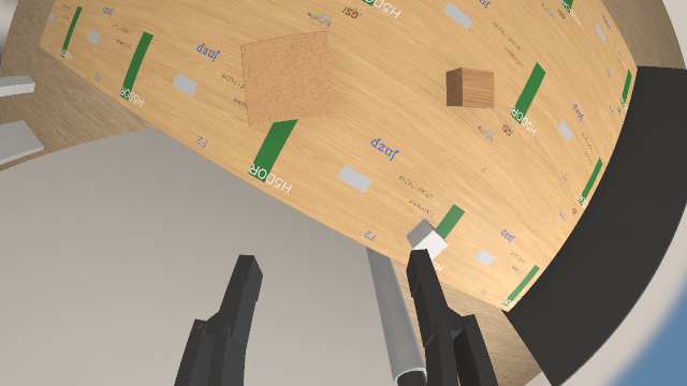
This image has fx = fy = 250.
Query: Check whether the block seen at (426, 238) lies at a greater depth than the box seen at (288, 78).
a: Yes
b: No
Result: a: Yes
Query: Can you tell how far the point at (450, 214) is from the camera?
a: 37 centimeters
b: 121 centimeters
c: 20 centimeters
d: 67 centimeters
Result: a: 37 centimeters
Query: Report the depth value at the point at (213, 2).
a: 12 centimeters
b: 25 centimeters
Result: b: 25 centimeters
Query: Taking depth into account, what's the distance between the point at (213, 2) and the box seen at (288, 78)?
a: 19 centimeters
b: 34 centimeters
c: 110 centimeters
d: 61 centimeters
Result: a: 19 centimeters
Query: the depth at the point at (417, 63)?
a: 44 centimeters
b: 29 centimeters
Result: b: 29 centimeters
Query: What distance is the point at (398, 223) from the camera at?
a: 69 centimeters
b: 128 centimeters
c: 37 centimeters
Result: c: 37 centimeters
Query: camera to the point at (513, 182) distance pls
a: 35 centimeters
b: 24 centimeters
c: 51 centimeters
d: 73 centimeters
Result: a: 35 centimeters
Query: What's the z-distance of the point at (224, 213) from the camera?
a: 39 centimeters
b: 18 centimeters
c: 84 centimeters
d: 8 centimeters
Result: c: 84 centimeters
